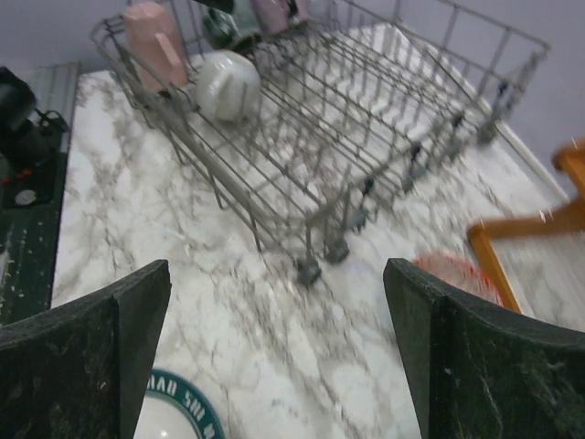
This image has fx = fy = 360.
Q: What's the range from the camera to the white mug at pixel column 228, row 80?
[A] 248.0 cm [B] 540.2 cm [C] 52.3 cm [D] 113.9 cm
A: C
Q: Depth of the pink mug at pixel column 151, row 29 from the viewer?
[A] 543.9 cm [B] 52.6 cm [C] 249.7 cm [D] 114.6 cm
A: B
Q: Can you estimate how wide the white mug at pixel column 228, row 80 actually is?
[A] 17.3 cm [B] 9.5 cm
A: B
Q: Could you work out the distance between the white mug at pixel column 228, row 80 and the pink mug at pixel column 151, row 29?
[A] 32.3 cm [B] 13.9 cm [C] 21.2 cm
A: B
